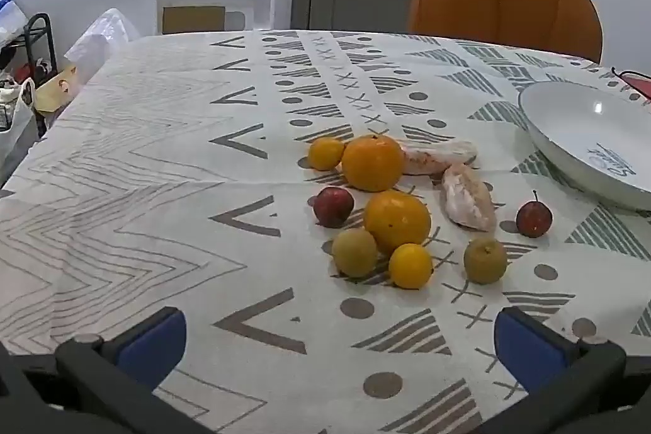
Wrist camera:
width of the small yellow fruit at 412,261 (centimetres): 2.4
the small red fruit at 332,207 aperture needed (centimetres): 2.6
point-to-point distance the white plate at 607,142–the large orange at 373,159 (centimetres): 27.9
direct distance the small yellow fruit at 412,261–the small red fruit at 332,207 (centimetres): 6.3
